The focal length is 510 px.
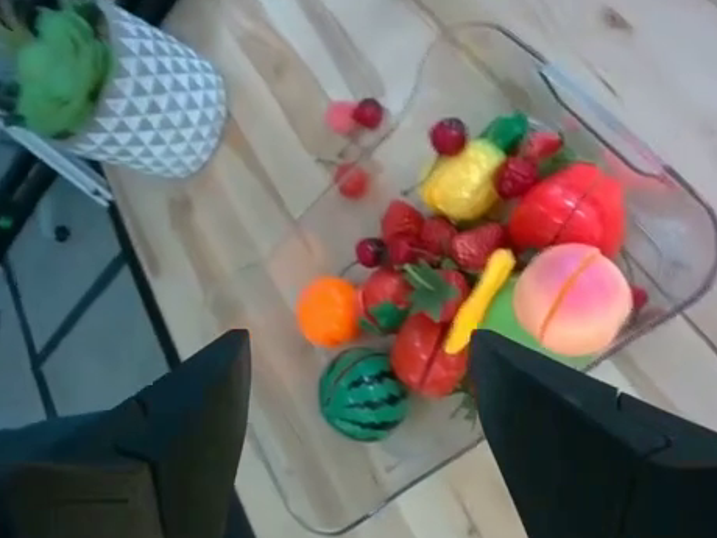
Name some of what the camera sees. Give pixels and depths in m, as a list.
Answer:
- white pot (117,88): 0.387 m

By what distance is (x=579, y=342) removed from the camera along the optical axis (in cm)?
24.2

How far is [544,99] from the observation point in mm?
337

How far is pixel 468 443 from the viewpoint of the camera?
34.2cm

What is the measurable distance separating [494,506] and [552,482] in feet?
0.928

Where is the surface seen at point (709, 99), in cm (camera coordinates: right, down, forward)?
(19.4, -9.4, 29.2)

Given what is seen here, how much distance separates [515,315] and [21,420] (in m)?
2.528

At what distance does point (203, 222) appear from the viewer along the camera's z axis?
491 mm

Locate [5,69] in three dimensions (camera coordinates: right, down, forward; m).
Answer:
(-0.291, -0.165, 0.397)

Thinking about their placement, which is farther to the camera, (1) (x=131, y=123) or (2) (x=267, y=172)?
(2) (x=267, y=172)

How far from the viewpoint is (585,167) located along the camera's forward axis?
11.27 inches

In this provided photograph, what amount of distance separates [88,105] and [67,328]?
6.363ft

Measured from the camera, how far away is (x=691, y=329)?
0.945 feet

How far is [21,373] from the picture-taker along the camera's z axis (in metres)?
2.175

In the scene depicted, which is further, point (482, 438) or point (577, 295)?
point (482, 438)

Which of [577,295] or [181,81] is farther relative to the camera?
[181,81]

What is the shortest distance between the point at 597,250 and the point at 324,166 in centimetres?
23.5

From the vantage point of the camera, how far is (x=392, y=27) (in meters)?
0.399
